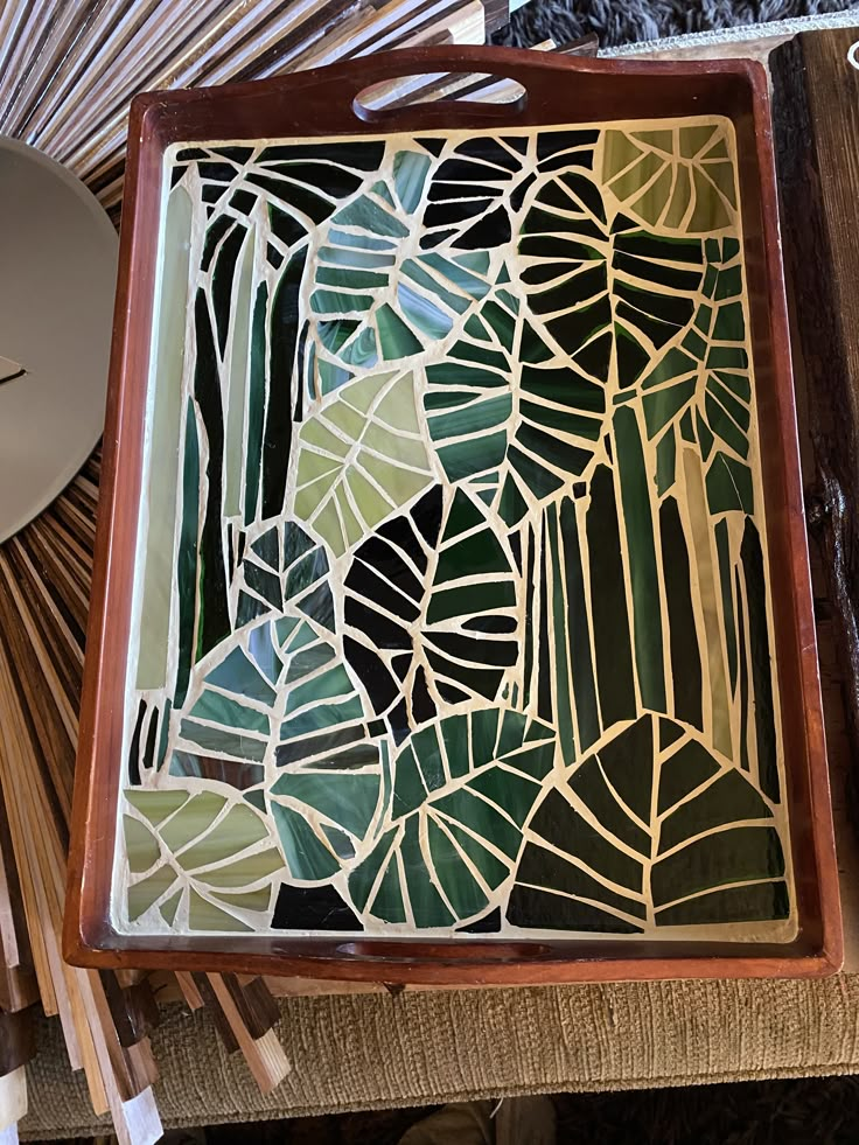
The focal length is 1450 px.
The distance between the camera and the pale green glass tile seen at [168, 445] comes out to 29 in.
By my estimate, the point at [703, 326] is 29 in from the camera.
By my estimate, the wooden tray is 28 in from the camera.
The point at [406, 529] has a depth from the camera of 28 in.
The camera sees the point at [477, 647] at a depth of 28 in.
